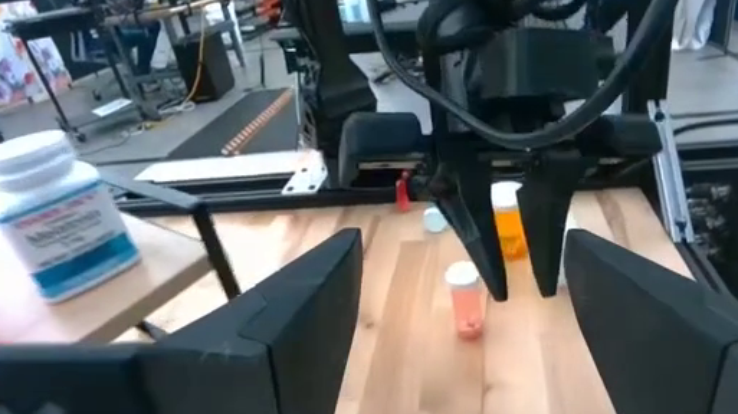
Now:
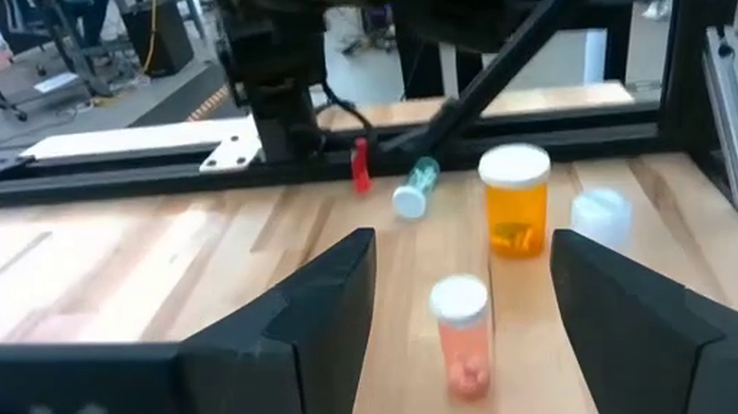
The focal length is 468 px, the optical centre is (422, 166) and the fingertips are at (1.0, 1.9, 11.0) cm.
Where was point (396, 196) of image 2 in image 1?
[425, 215]
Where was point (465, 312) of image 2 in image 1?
[466, 283]
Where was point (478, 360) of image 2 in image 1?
[475, 316]
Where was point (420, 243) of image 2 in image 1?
[442, 249]
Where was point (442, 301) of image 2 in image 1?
[453, 277]
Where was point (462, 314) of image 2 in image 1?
[464, 284]
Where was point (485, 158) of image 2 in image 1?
[493, 187]
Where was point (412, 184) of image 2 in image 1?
[437, 207]
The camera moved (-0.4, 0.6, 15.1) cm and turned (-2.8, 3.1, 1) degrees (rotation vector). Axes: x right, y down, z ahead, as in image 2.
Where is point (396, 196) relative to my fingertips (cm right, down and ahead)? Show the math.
In image 1: (425, 215)
Lens distortion: small
With the camera's turn undone = (425, 215) rotated by (2.8, -3.1, -1) degrees = (400, 192)
Disparity in x = 400 - 396 = 4 px, too small to triangulate
Depth: about 36.1 cm
Right of the camera = (x - centre x) * depth / focal length = (396 - 422) * 36.1 / 468 = -2.0 cm
Down from the camera = (y - centre y) * depth / focal length = (196 - 166) * 36.1 / 468 = 2.3 cm
Offset = (right, down, depth) - fingertips = (-2.0, 2.3, 36.1) - (1.0, 1.9, 11.0) = (-3.0, 0.4, 25.1) cm
If I closed now, would that point be between the fingertips? no
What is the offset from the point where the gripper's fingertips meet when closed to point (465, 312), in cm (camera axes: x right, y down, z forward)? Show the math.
In image 1: (466, 283)
Lens distortion: small
With the camera's turn undone = (466, 283) rotated by (2.8, -3.1, -1) degrees = (442, 258)
Disparity in y = 258 - 312 = -54 px
Pixels from centre = 258 - 166 = 92 px
Depth = (focal length * move down - pixels from centre * move ahead) / disparity = (468 * 0.6 - 92 * 15.1) / (-54) = (280.8 - 1389.2) / (-54) = -1108.4 / (-54) = 20.5 cm
Right of the camera = (x - centre x) * depth / focal length = (465 - 422) * 20.5 / 468 = 1.9 cm
Down from the camera = (y - centre y) * depth / focal length = (312 - 166) * 20.5 / 468 = 6.4 cm
Offset = (right, down, depth) - fingertips = (1.9, 6.4, 20.5) - (1.0, 1.9, 11.0) = (0.9, 4.5, 9.5) cm
If I closed now, would that point be between the fingertips? no
